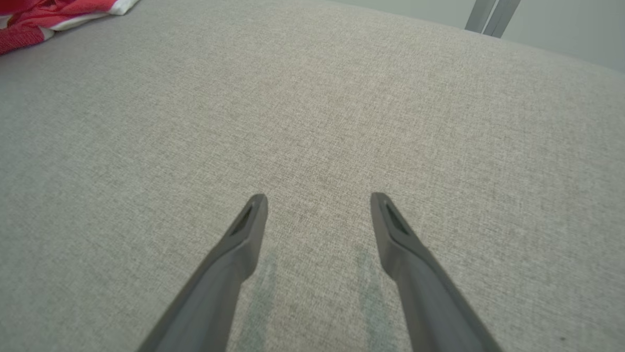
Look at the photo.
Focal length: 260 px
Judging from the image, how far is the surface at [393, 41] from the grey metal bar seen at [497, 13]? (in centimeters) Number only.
41.7
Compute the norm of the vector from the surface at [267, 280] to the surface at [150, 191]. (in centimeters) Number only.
9.7
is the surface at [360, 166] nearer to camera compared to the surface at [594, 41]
yes
